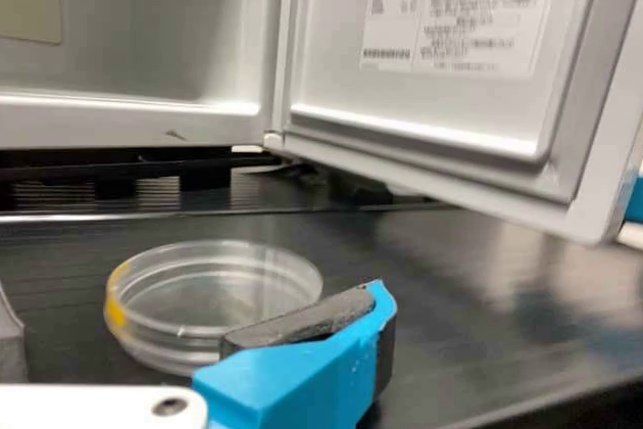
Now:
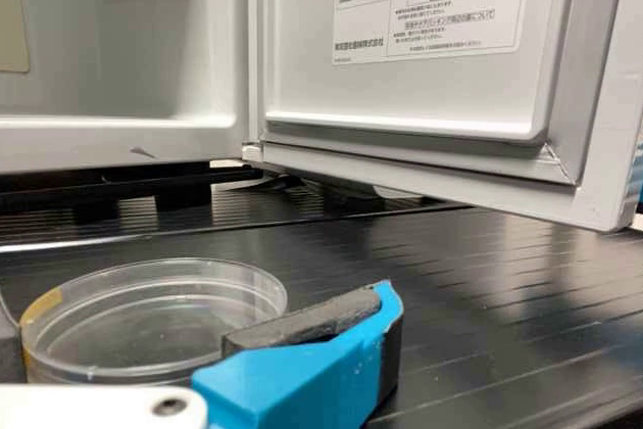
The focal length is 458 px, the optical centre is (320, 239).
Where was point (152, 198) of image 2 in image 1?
[175, 178]
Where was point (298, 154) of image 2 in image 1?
[317, 148]
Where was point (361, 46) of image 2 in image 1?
[389, 56]
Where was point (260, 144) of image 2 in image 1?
[282, 134]
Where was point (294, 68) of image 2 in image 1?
[321, 67]
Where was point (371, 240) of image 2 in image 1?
[380, 232]
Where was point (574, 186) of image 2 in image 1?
[568, 202]
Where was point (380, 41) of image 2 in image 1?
[406, 53]
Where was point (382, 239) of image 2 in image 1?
[390, 232]
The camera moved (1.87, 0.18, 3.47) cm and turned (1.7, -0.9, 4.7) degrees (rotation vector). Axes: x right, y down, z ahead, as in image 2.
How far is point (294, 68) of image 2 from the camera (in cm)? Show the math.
In image 1: (321, 67)
Lens distortion: small
Without the rotation = (321, 67) rotated by (-1.7, 0.9, -4.7) degrees = (315, 83)
Disparity in x = 315 − 294 = 21 px
Pixels from centre = 315 − 320 = -5 px
Depth = (focal length × move right − pixels from centre × move ahead) / disparity = (458 × 1.87 − (-5) × 3.47) / 21 = (856.46 − (-17.35)) / 21 = 873.81 / 21 = 41.6 cm
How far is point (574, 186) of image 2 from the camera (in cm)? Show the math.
In image 1: (568, 202)
Lens distortion: small
Without the rotation = (568, 202) rotated by (-1.7, 0.9, -4.7) degrees = (573, 195)
Disparity in y = 195 − 186 = 9 px, too small to triangulate
Depth by eye ≈ 23.4 cm
